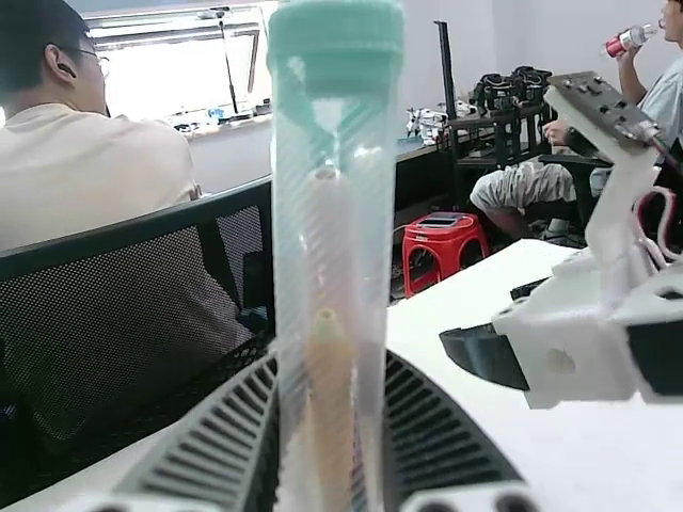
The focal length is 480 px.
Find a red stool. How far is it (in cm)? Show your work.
Position in the image: (449, 235)
Edges: (403, 264), (480, 224)
Span in pixels = sqrt((480 - 403)**2 + (264 - 224)**2) = 87 px
Physical span ~ 32.9 cm
Depth = focal length * physical span / span in pixels = 480 * 32.9 / 87 = 181.5 cm
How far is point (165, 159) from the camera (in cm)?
82.4
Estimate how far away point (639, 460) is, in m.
0.363
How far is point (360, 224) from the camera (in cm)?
12.4
